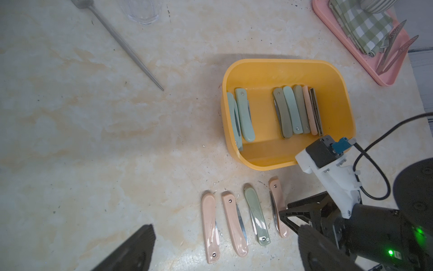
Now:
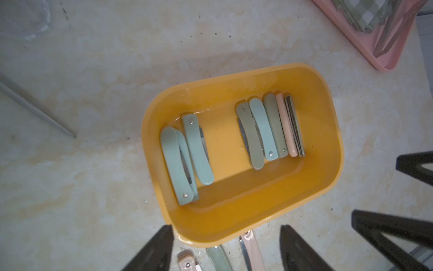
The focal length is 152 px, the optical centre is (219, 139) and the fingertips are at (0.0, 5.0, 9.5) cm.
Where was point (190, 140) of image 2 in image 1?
[241, 106]
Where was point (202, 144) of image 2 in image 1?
[249, 112]
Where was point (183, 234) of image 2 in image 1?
[241, 157]
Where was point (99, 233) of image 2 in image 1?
[169, 161]
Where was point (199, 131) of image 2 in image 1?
[247, 102]
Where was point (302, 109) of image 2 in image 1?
[322, 99]
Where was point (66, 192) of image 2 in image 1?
[152, 126]
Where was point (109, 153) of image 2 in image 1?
[183, 106]
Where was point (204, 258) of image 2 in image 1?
[241, 201]
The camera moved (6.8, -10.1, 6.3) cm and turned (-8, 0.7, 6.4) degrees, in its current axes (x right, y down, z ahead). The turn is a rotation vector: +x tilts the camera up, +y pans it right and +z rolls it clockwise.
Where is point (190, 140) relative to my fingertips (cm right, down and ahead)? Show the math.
Same point in image 1: (241, 106)
Lens distortion: small
With the camera's turn undone = (241, 106) rotated by (8, -0.7, -6.4) degrees = (235, 81)
Disparity in y = 81 - 140 = -59 px
Pixels from centre = 81 - 139 = -58 px
Depth = (focal length * move down - pixels from centre * move ahead) / disparity = (152 * (-10.1) - (-58) * 6.3) / (-59) = (-1535.2 - (-365.4)) / (-59) = -1169.8 / (-59) = 19.8 cm
Right of the camera = (x - centre x) * depth / focal length = (190 - 219) * 19.8 / 152 = -3.8 cm
Down from the camera = (y - centre y) * depth / focal length = (140 - 139) * 19.8 / 152 = 0.1 cm
From the fingertips = (right, down, depth) - fingertips = (-3.8, 0.1, 19.8) - (0.0, 5.0, 9.5) = (-3.8, -4.9, 10.3) cm
Between the fingers? no
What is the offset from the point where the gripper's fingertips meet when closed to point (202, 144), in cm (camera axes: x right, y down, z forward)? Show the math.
Same point in image 1: (249, 112)
Lens distortion: small
With the camera's turn undone = (249, 112) rotated by (8, -0.7, -6.4) degrees = (244, 86)
Disparity in y = 86 - 144 = -58 px
Pixels from centre = 86 - 139 = -53 px
Depth = (focal length * move down - pixels from centre * move ahead) / disparity = (152 * (-10.1) - (-53) * 6.3) / (-58) = (-1535.2 - (-333.9)) / (-58) = -1201.3 / (-58) = 20.7 cm
Right of the camera = (x - centre x) * depth / focal length = (202 - 219) * 20.7 / 152 = -2.3 cm
Down from the camera = (y - centre y) * depth / focal length = (144 - 139) * 20.7 / 152 = 0.7 cm
From the fingertips = (right, down, depth) - fingertips = (-2.3, 0.7, 20.7) - (0.0, 5.0, 9.5) = (-2.3, -4.3, 11.2) cm
Between the fingers? no
